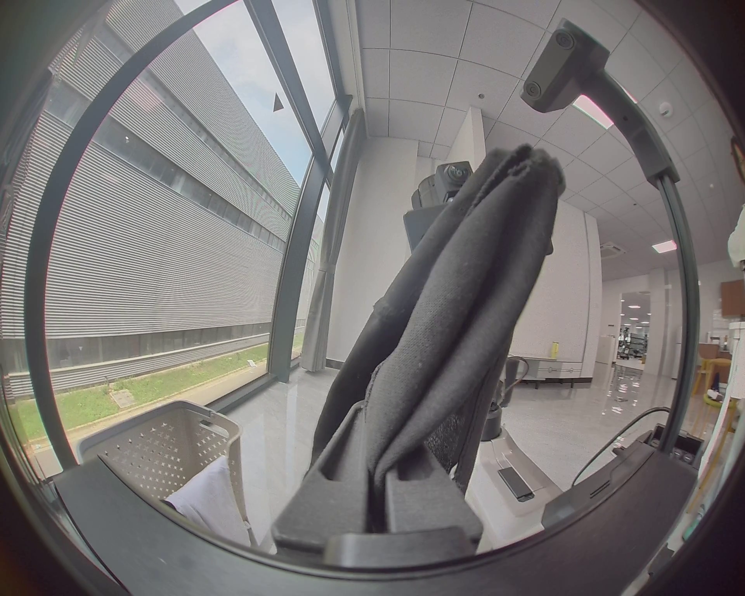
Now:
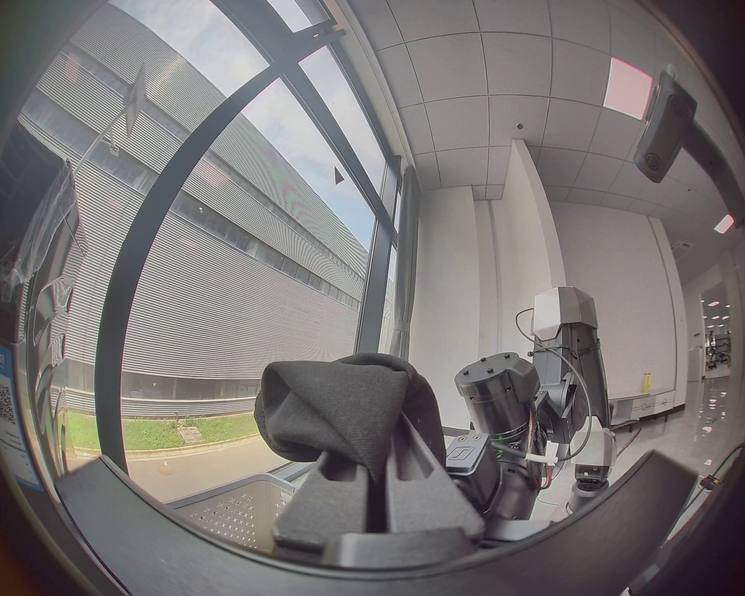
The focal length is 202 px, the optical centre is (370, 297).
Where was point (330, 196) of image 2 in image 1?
[268, 126]
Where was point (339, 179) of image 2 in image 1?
[278, 107]
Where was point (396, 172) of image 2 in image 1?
[344, 111]
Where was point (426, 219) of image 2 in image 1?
[367, 165]
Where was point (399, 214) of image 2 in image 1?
[338, 154]
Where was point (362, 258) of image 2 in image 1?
[292, 195]
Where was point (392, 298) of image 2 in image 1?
[321, 240]
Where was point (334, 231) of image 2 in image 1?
[265, 163]
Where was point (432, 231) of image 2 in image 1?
[371, 178]
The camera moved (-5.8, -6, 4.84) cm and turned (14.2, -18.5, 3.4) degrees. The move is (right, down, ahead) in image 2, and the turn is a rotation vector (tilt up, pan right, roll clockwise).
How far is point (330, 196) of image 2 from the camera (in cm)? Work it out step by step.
Match in image 1: (268, 126)
Lens distortion: too large to triangulate
Depth by eye ~ 119.3 cm
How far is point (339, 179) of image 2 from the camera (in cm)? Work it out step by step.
Match in image 1: (278, 107)
Lens distortion: too large to triangulate
Depth by eye ~ 126.0 cm
